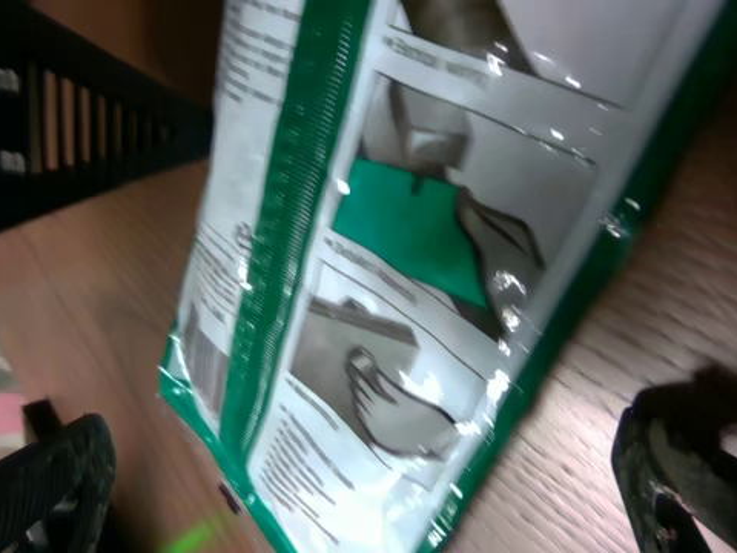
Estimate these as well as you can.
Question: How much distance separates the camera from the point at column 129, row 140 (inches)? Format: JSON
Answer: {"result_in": 6.1}

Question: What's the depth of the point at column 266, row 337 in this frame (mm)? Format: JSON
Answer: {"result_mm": 149}

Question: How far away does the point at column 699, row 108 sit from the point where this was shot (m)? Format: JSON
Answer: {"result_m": 0.075}

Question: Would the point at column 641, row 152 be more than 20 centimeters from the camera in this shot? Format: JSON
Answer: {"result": false}

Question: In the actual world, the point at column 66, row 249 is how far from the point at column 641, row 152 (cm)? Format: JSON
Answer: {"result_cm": 35.2}

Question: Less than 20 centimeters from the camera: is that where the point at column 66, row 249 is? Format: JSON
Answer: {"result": false}

